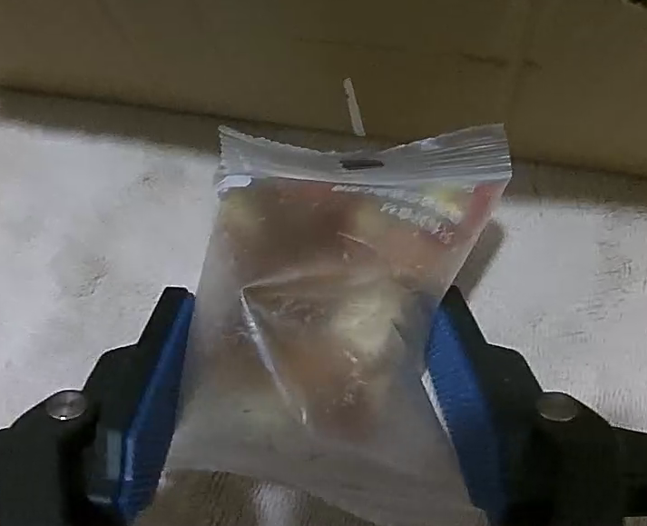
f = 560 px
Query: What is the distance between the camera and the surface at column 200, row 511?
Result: 127 mm
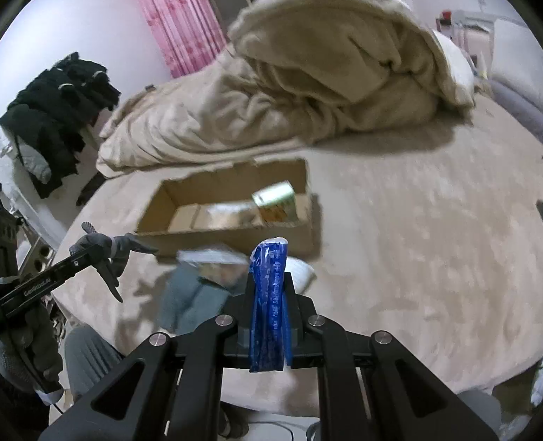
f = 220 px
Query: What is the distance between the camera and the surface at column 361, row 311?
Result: 197 mm
